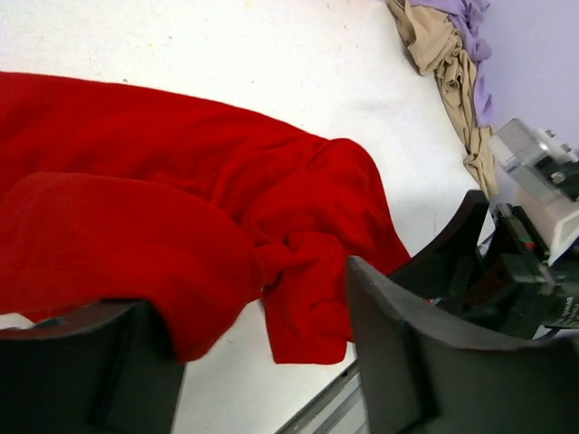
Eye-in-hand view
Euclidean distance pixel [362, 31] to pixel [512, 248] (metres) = 0.419
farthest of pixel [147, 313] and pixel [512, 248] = pixel [512, 248]
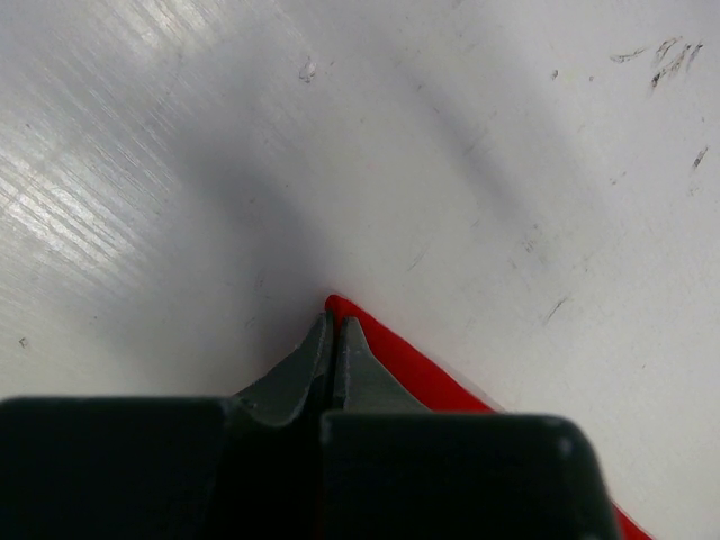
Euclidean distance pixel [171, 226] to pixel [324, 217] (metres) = 0.047
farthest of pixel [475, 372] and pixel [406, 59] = pixel [475, 372]
